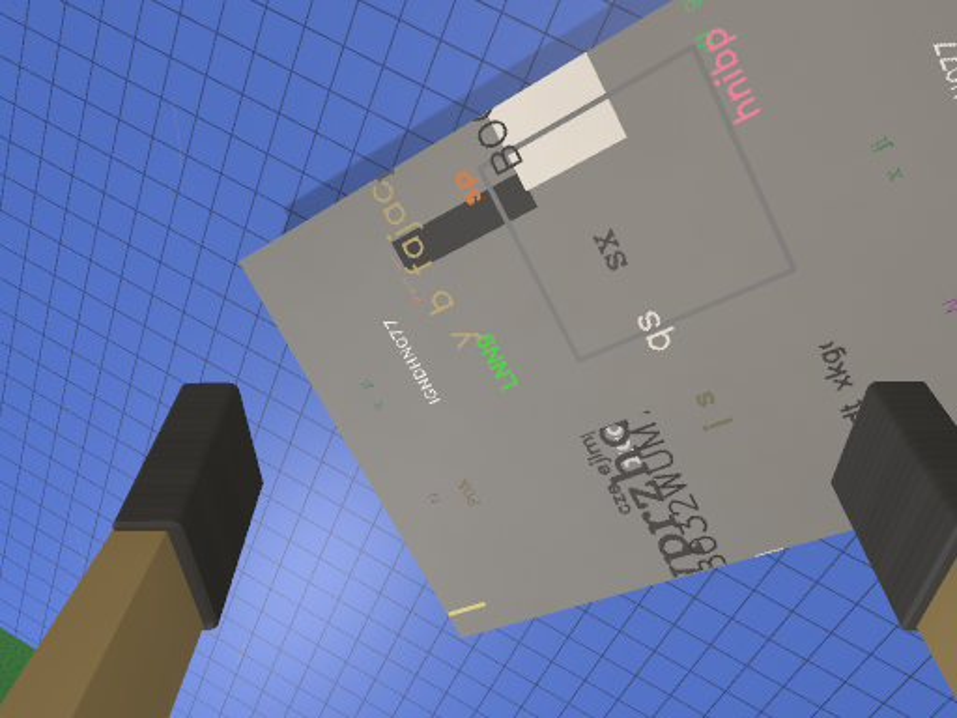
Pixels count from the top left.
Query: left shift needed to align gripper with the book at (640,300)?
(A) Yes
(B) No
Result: B
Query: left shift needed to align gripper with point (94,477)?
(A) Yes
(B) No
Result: A
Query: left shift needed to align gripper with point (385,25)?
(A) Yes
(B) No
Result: A
